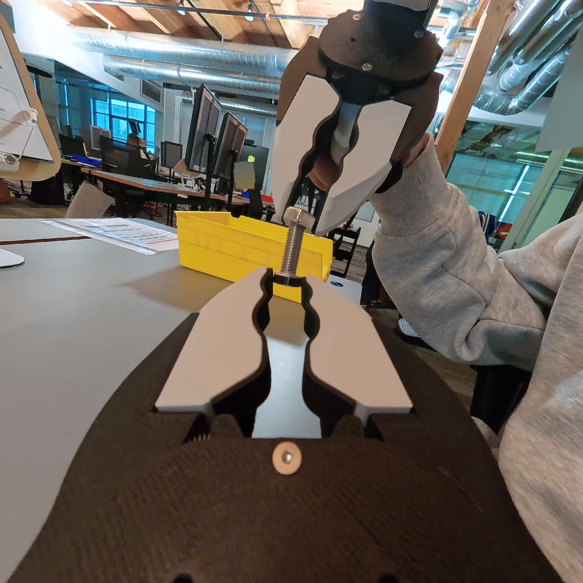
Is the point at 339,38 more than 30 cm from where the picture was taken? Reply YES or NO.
NO
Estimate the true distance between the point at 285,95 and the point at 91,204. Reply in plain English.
The point at 285,95 and the point at 91,204 are 288.7 cm apart.
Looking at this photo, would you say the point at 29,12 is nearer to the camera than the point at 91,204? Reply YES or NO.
NO
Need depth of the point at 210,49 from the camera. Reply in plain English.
The point at 210,49 sits 416.1 cm from the camera.
